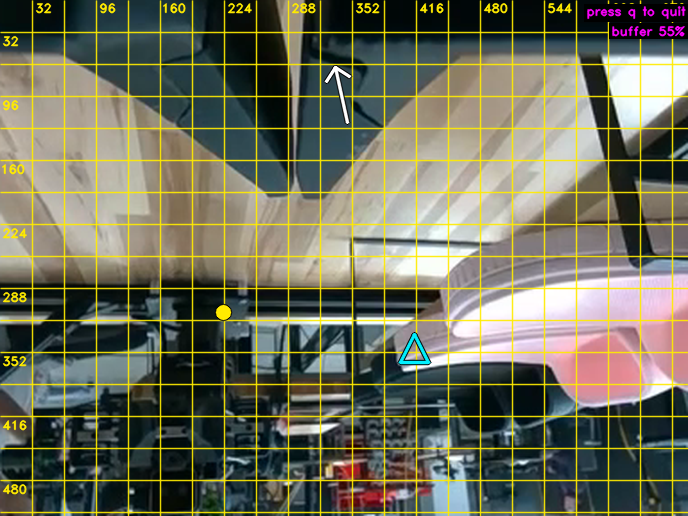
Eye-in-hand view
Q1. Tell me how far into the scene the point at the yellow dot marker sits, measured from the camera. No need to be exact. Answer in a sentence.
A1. The point at the yellow dot marker is at a depth of 78 centimeters.

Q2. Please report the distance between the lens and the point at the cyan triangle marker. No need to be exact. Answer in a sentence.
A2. The range from the camera to the point at the cyan triangle marker is 35 centimeters.

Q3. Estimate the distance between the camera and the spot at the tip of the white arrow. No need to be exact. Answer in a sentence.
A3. The photo places the spot at the tip of the white arrow at a depth of 6 centimeters.

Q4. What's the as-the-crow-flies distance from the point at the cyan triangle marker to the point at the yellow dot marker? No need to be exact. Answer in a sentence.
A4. A straight line from the point at the cyan triangle marker to the point at the yellow dot marker would be 47 centimeters long.

